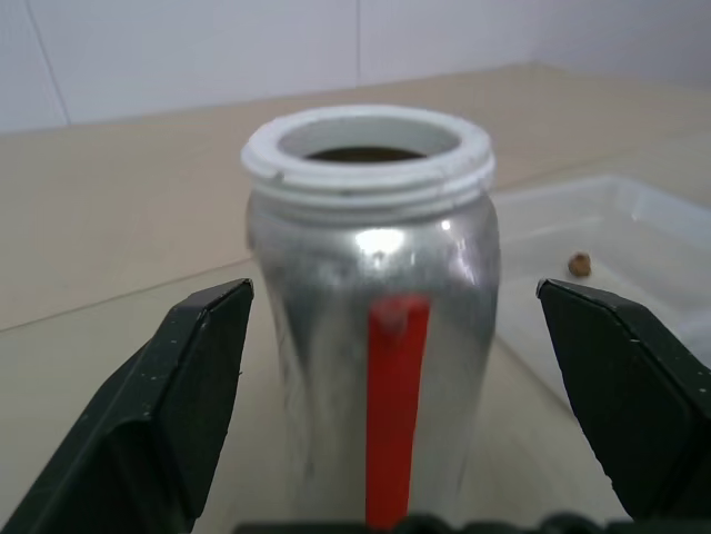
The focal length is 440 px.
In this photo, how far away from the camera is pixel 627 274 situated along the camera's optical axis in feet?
0.780

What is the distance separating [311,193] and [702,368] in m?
0.065

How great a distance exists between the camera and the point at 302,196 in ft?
0.233

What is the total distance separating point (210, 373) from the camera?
0.073 m

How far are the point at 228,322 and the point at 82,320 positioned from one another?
7.22 inches

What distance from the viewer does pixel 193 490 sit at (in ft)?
0.216

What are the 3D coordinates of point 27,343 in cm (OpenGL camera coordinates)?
(-15.8, -3.6, -20.9)

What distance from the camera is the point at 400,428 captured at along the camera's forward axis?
0.081 meters

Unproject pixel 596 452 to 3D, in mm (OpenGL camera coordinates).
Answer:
(43, -33, -77)

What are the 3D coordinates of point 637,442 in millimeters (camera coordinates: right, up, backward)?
(44, -27, -68)

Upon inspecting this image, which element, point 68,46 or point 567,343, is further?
point 68,46

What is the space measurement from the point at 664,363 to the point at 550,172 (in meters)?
0.314

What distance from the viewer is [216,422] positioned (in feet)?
0.241

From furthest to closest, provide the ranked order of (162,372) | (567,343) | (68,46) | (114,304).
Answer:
1. (68,46)
2. (114,304)
3. (567,343)
4. (162,372)

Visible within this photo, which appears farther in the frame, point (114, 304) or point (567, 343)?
point (114, 304)

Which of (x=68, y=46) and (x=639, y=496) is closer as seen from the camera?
(x=639, y=496)

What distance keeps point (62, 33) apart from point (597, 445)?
0.571 metres

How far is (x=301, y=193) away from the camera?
0.070 metres

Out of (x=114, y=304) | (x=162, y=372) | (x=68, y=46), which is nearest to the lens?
(x=162, y=372)

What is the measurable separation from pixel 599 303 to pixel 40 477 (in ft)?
0.303

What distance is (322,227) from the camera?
7.5 cm

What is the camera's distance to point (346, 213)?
7.1 centimetres
